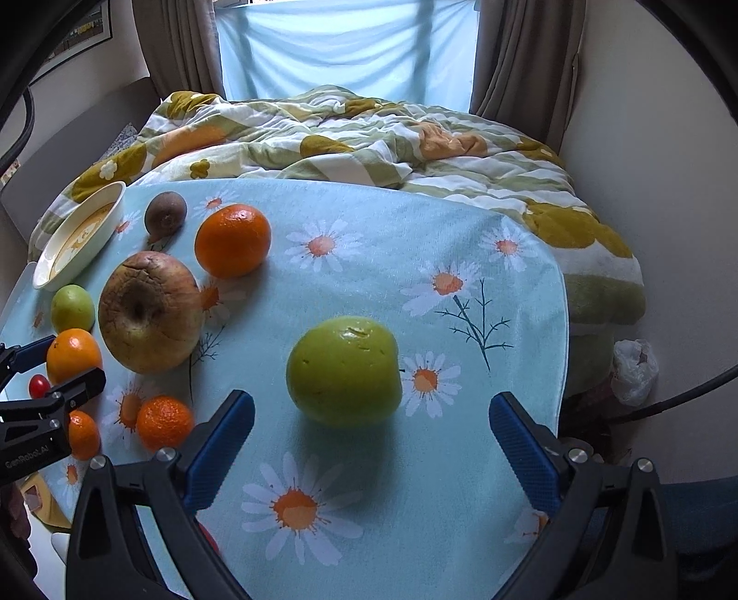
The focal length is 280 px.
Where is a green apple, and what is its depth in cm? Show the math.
Pixel: (344, 369)
Opposite edges: (286, 377), (398, 366)
Apparent span = √((398 - 286)² + (377 - 366)²) = 113 px
Real span ≈ 4.9 cm
Distance = focal length · real span / apparent span = 280 · 4.9 / 113 = 12.1 cm
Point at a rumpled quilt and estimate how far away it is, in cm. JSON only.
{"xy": [369, 134], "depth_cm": 72.0}
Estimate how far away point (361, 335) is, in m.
0.117
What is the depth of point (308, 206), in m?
0.240
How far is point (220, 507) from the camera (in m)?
0.111
